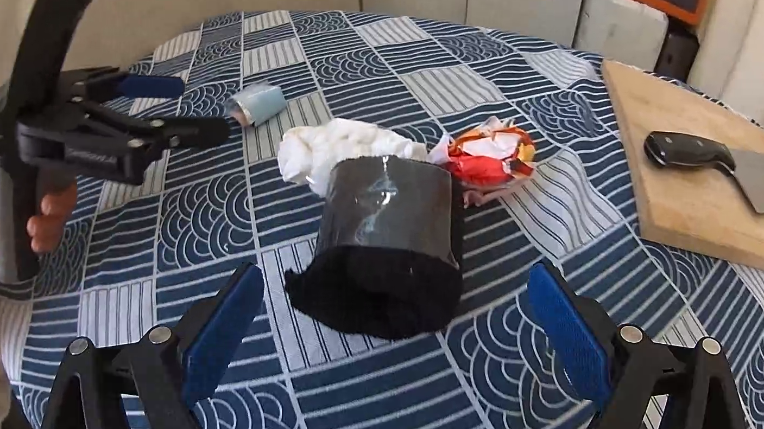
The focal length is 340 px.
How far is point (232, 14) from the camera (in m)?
0.497
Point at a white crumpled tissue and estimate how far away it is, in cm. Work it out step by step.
Pixel: (344, 144)
Endpoints: (279, 169), (410, 139)
Size in the image = √((410 - 279)² + (169 - 139)²) = 134 px
True size ≈ 7.9 cm
Distance from the camera = focal length · true size / size in the image = 340 · 7.9 / 134 = 20.0 cm
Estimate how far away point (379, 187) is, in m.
0.135
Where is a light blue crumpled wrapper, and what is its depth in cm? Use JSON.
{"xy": [258, 102], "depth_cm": 25.0}
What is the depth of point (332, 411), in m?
0.118
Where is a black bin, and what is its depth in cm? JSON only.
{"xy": [393, 239], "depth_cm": 11.6}
